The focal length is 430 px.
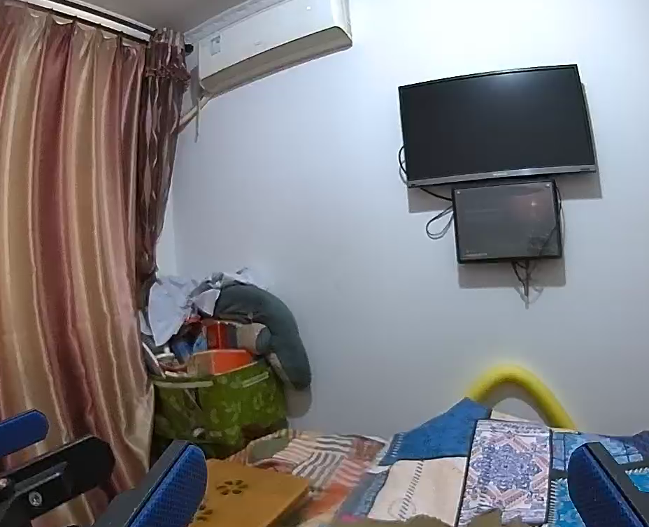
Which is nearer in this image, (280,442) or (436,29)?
(280,442)

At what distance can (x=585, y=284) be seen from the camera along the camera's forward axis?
1.401 metres

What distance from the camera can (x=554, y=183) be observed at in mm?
1411

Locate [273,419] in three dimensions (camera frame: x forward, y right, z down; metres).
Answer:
(1.841, -0.241, 0.692)

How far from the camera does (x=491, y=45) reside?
1562 mm

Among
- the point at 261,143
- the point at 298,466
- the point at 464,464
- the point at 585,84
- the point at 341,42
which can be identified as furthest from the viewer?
the point at 261,143

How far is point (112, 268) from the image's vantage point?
1814mm

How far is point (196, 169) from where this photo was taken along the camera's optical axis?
2.304 m

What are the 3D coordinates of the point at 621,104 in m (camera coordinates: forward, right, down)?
(1.317, 1.118, -0.680)

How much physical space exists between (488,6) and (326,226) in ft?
4.081

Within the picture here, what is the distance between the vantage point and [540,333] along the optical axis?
1.480m

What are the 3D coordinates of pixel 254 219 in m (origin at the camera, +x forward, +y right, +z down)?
(2.104, -0.343, -0.218)

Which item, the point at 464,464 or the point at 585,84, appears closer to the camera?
the point at 464,464

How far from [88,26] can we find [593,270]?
2.664 metres

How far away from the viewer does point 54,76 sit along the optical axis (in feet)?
5.341

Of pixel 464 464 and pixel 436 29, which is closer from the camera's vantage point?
pixel 464 464

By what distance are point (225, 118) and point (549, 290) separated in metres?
1.812

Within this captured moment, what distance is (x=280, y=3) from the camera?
204.5cm

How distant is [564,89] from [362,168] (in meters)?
0.906

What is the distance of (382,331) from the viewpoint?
1784 mm

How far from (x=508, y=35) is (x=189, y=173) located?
1766 millimetres

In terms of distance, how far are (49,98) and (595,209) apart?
7.816 ft

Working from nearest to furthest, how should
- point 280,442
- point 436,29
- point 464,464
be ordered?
point 464,464, point 280,442, point 436,29
